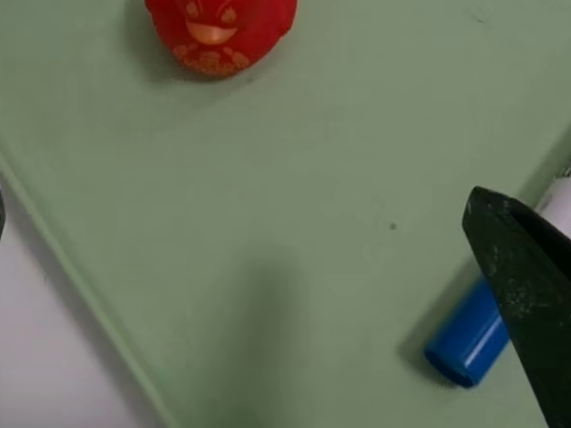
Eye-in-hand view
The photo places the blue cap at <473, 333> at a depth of 17.4 cm.
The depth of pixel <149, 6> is 18.9 cm.
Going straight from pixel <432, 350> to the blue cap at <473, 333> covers 1.1 cm.
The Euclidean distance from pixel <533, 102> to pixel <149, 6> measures 12.6 cm.
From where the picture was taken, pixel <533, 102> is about 21.5 cm away.
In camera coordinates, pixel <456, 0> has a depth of 22.3 cm.
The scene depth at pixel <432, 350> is 17.7 cm.
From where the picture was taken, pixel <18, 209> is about 18.2 cm away.
